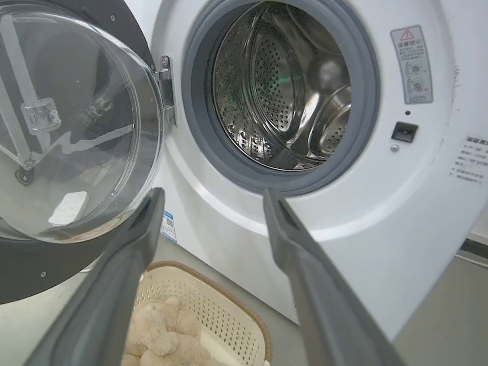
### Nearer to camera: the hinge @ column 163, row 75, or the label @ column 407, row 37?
The label.

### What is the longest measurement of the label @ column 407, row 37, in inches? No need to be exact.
3 inches.

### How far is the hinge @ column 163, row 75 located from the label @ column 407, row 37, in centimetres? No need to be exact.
39 centimetres.

